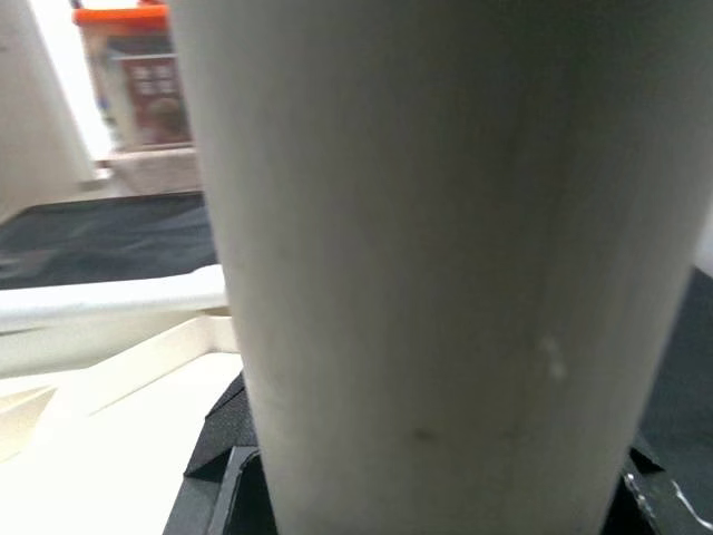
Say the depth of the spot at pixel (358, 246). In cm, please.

4.5 centimetres.

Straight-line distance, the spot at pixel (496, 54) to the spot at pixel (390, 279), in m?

0.022 metres.

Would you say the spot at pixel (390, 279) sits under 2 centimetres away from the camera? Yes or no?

No.

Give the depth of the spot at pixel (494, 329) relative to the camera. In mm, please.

47 millimetres.

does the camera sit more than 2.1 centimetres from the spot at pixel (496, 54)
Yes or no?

Yes.

